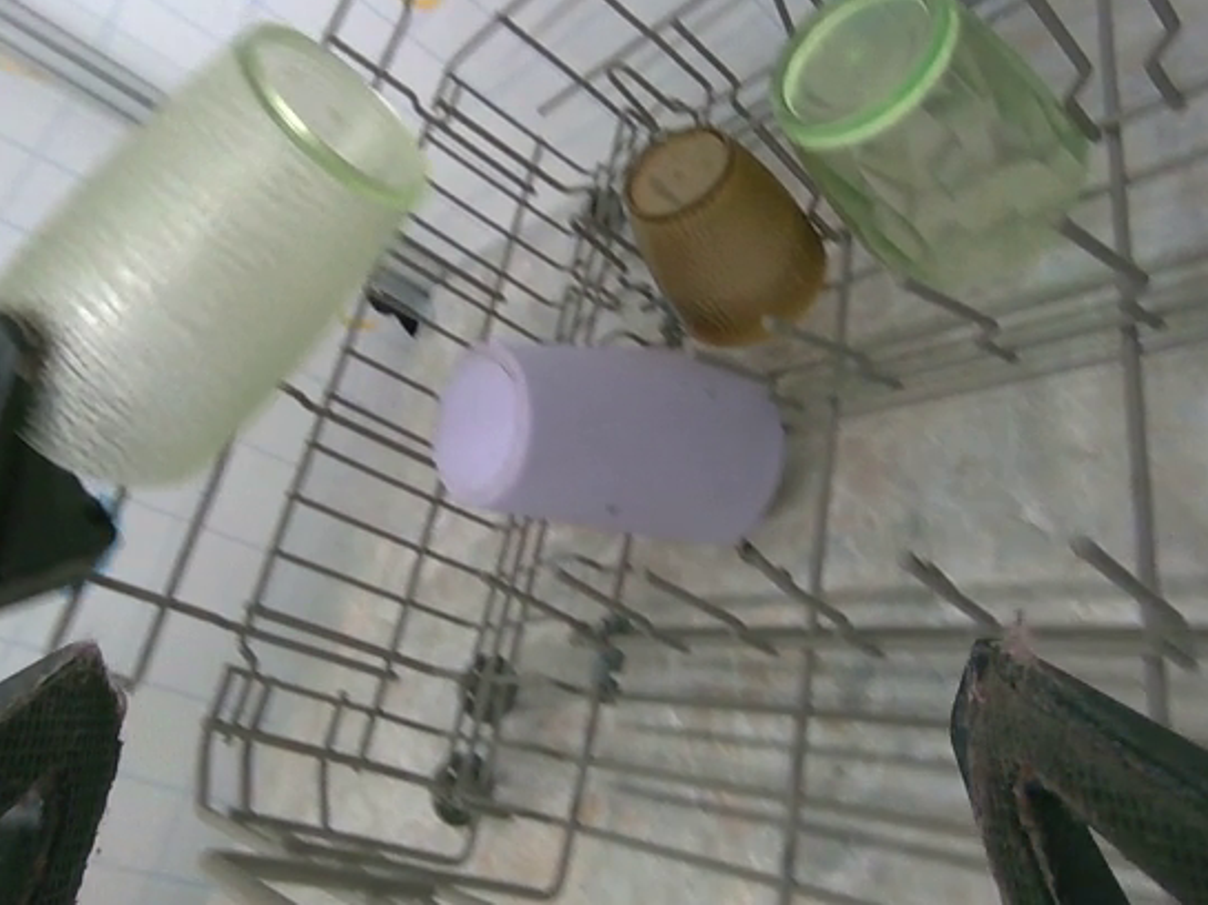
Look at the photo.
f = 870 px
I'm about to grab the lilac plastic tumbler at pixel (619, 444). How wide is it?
Around 2.8 in, I'd say.
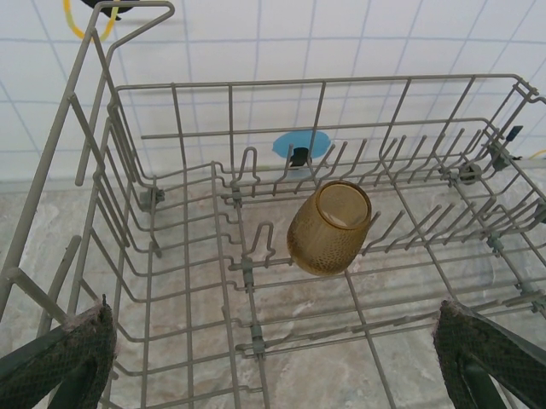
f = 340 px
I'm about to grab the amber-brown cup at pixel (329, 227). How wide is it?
Around 2.5 in, I'd say.
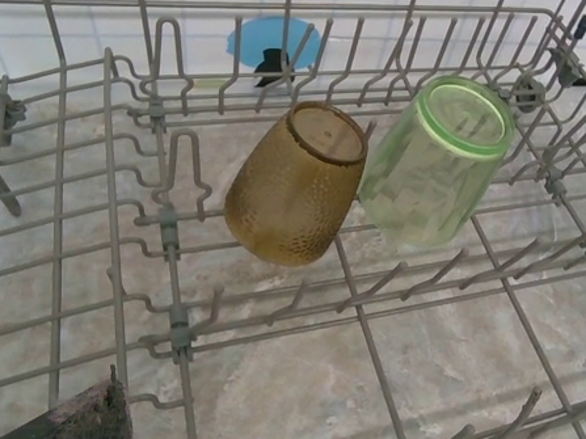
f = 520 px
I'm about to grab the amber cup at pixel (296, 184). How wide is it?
Around 2.5 in, I'd say.
